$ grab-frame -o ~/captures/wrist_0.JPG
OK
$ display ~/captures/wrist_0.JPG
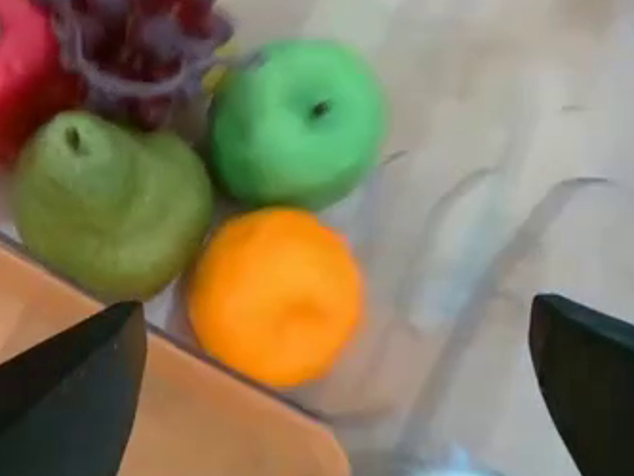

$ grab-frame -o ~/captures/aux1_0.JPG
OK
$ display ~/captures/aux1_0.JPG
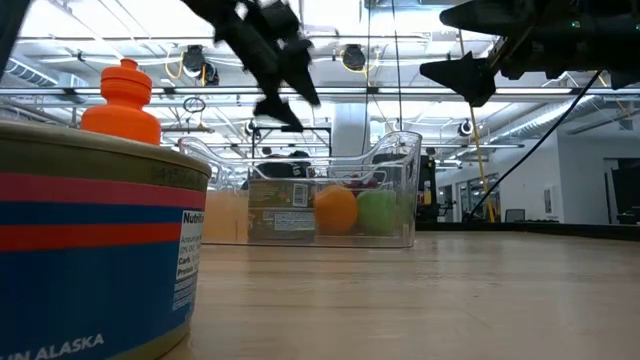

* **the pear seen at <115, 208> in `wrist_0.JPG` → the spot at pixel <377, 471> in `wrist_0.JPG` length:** 176 mm
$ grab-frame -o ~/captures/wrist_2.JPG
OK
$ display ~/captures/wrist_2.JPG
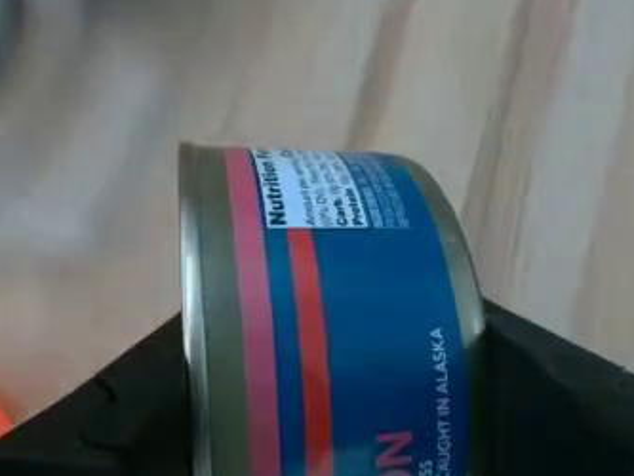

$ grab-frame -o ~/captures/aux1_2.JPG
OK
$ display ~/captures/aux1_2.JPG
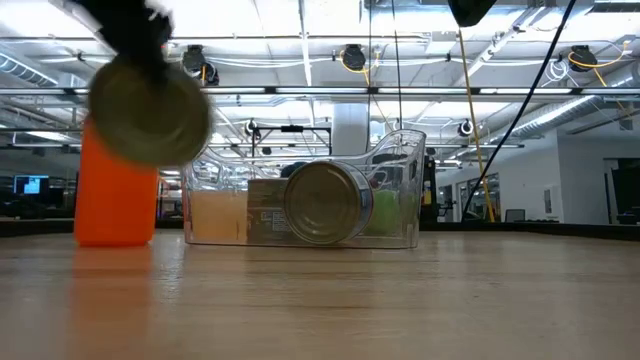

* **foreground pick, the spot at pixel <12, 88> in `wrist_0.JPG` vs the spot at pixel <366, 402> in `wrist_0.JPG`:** The spot at pixel <12, 88> in `wrist_0.JPG`
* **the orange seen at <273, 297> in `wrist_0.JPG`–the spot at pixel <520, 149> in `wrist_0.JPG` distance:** 208 mm
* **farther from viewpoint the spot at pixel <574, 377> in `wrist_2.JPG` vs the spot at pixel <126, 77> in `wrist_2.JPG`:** The spot at pixel <126, 77> in `wrist_2.JPG`
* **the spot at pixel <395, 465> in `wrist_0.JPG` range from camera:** 297 mm
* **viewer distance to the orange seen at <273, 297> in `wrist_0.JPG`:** 222 mm
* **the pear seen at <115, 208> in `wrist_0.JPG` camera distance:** 206 mm
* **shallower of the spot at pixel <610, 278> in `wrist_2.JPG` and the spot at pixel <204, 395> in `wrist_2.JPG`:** The spot at pixel <204, 395> in `wrist_2.JPG`
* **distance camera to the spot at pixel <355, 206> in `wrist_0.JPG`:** 319 mm
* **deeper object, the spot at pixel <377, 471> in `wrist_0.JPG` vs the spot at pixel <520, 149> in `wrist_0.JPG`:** The spot at pixel <520, 149> in `wrist_0.JPG`
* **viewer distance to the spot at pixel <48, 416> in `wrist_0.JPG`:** 71 mm
